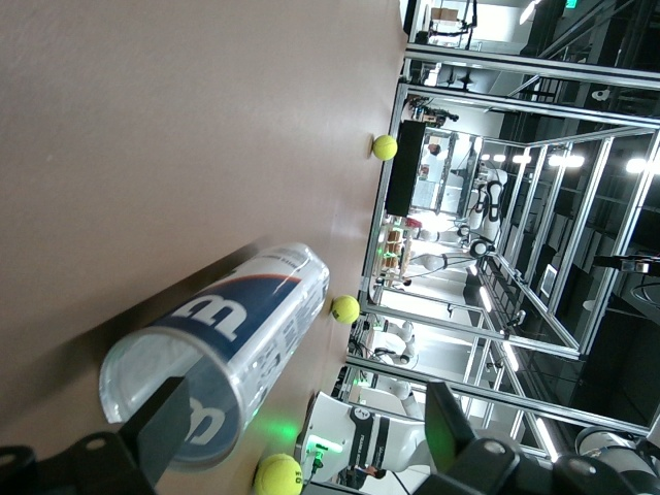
Ignoring sideways offset, the can @ (x=232, y=337) is ahead of the fingertips along the approach axis by 4cm.
I need to move sideways to line up with the can @ (x=232, y=337), and the move is 4cm to the left.
The side offset from the fingertips to the tennis ball @ (x=278, y=476) works out to 6cm to the left.
Moving straight along its axis, the tool tip reaches the level of the tennis ball @ (x=278, y=476) after 34cm.
